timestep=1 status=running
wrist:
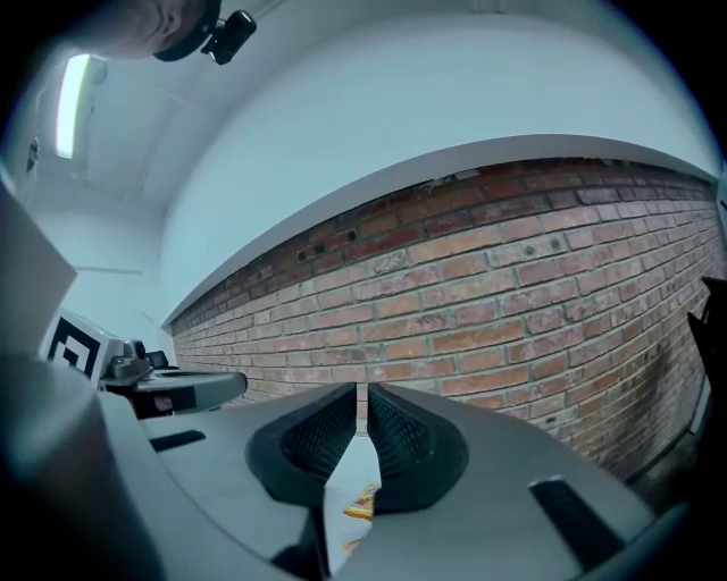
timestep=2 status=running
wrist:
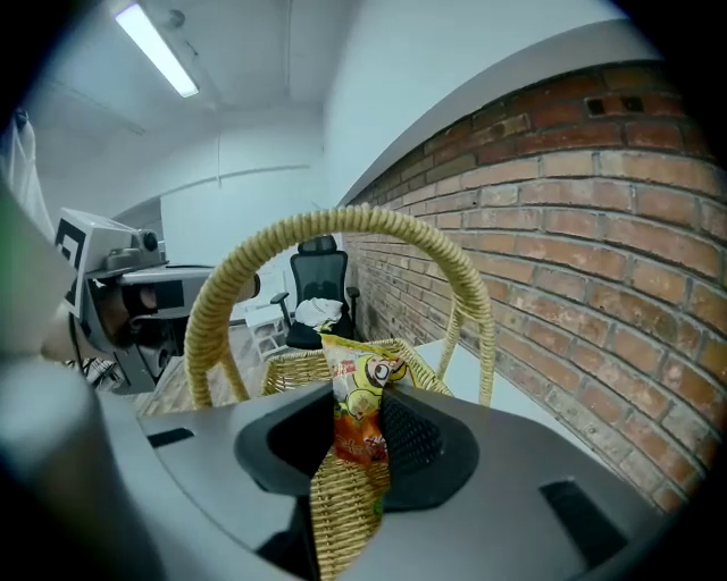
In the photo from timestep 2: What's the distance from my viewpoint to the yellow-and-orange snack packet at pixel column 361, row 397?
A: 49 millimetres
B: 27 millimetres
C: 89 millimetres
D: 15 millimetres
C

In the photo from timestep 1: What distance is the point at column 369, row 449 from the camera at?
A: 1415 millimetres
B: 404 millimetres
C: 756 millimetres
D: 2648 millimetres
B

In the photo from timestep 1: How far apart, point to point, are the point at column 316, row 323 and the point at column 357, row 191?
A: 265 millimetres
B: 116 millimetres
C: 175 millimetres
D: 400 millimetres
D

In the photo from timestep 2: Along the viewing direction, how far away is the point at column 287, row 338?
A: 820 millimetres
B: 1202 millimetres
B

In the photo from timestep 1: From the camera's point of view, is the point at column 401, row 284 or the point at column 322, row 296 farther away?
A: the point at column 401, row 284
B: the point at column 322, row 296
B

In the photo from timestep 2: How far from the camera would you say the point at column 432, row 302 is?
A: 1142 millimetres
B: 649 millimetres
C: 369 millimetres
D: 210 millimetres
B

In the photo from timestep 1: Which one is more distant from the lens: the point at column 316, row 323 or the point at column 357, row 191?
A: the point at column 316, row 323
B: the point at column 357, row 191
A

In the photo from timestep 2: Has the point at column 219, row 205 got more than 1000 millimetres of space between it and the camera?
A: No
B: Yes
B

